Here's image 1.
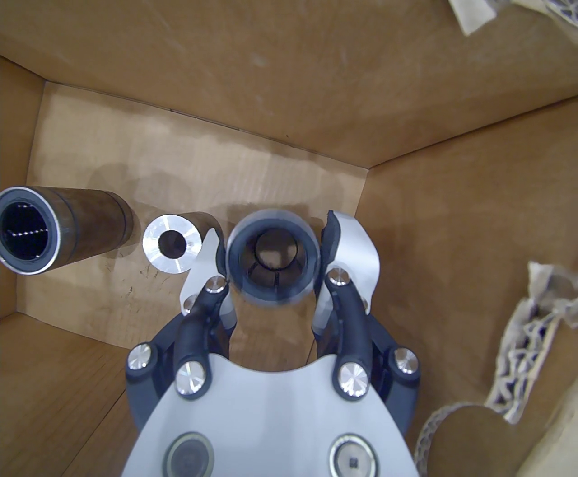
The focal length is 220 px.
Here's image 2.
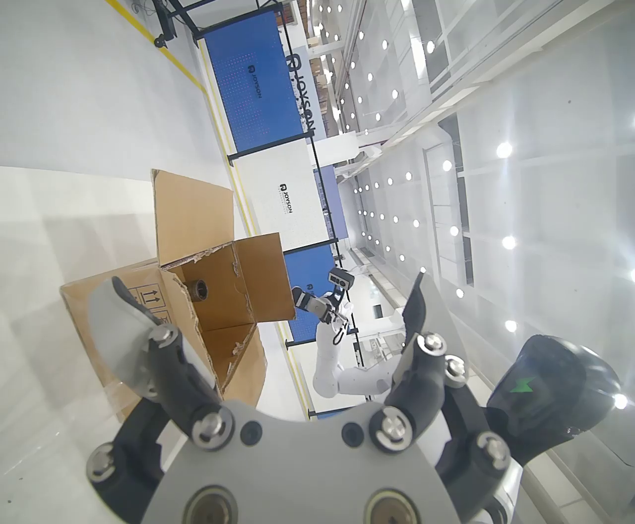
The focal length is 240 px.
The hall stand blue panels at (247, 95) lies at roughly 289 cm from the camera.
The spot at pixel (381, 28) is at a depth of 535 cm.
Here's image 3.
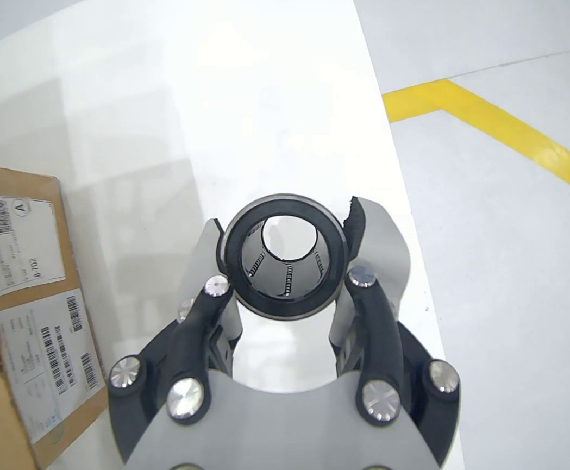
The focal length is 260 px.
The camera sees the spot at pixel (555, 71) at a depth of 72 cm.
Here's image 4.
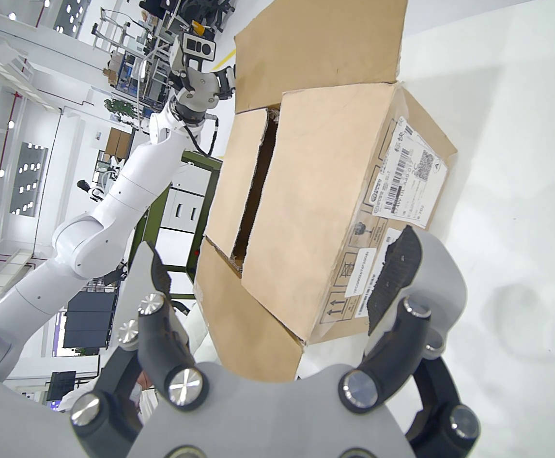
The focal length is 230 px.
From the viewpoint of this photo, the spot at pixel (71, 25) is 432 cm away.
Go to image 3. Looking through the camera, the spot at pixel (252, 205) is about 10 cm away.
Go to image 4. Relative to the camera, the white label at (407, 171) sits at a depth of 21 cm.
